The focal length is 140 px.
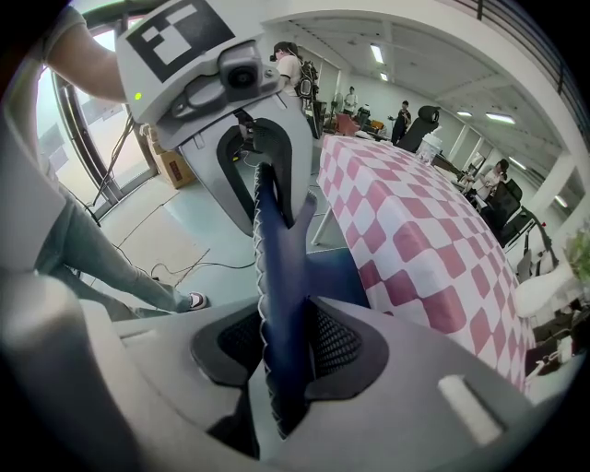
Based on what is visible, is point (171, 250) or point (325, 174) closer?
point (325, 174)

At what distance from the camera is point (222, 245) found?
0.989 meters

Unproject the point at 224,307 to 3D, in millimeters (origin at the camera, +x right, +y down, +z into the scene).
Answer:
(-44, 49, 76)

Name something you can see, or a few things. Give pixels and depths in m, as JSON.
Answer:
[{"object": "blue backrest", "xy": [280, 305], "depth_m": 0.088}]

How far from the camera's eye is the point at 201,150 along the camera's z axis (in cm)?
8.3

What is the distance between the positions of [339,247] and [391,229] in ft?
2.680

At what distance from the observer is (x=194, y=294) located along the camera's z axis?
27.64 inches

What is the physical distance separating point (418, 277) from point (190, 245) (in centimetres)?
129.4

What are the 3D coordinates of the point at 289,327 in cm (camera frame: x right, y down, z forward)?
(-0.3, 6.7, 8.4)

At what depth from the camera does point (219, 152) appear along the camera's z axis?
3.47 inches

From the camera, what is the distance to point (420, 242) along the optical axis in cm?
19.8

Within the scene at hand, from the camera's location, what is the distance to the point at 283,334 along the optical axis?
7.7cm

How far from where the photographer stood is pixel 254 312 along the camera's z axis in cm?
7.8

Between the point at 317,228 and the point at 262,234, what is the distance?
1.102 m

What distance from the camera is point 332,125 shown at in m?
3.850

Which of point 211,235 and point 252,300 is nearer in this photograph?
point 252,300

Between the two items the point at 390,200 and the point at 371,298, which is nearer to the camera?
the point at 390,200

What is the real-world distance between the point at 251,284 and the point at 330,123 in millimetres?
5133
